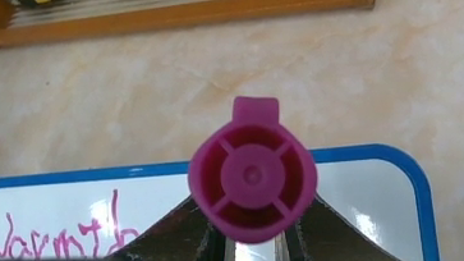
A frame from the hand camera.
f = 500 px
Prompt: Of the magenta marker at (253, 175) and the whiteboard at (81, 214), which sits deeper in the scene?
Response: The whiteboard sits farther back.

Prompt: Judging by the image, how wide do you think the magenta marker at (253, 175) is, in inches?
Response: It measures about 0.7 in.

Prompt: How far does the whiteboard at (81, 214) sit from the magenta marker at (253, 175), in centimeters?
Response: Just about 21.4 cm.

